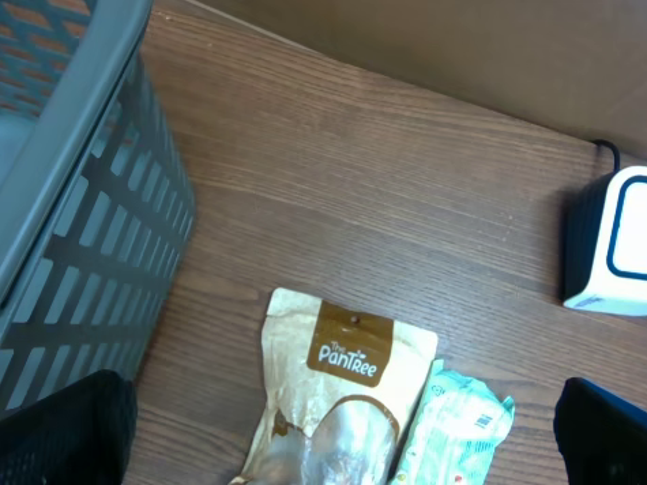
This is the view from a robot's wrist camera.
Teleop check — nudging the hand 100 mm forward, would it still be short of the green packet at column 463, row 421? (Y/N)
Y
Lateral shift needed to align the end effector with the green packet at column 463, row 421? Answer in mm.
right by 103 mm
